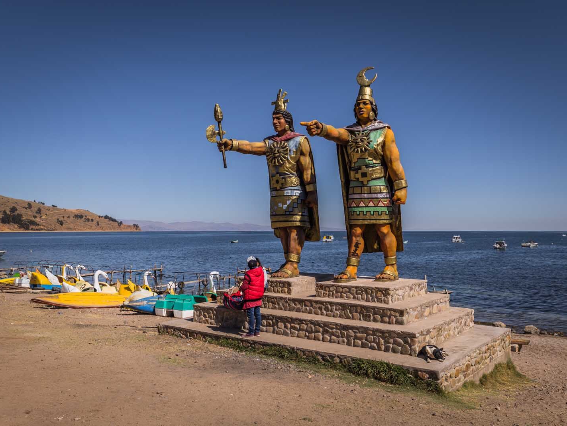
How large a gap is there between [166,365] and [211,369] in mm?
840

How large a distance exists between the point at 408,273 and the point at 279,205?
111ft

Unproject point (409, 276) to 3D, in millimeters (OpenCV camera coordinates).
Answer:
(10473, 5317, 37232)

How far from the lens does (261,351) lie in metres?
8.44

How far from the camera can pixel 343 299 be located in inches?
343

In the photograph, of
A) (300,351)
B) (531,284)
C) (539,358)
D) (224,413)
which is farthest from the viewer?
(531,284)

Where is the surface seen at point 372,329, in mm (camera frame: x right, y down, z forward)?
(1536, 2001, 7678)

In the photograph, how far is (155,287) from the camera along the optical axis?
2369 cm

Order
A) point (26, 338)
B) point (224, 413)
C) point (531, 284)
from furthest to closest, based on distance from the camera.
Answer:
point (531, 284), point (26, 338), point (224, 413)

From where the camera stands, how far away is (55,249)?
257 feet

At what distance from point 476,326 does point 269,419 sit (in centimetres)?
585

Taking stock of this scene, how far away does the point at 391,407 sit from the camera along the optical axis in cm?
600

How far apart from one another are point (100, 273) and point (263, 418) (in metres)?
19.3

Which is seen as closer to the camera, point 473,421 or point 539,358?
point 473,421

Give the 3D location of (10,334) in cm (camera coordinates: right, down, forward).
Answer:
(-619, 274, 1009)

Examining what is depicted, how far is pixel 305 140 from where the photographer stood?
10.1m

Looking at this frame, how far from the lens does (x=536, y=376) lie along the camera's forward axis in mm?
9538

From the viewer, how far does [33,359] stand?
794 cm

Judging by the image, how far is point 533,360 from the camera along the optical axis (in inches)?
459

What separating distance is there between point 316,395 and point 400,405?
1.17 m

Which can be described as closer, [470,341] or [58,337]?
[470,341]

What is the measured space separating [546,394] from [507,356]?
3.78 feet
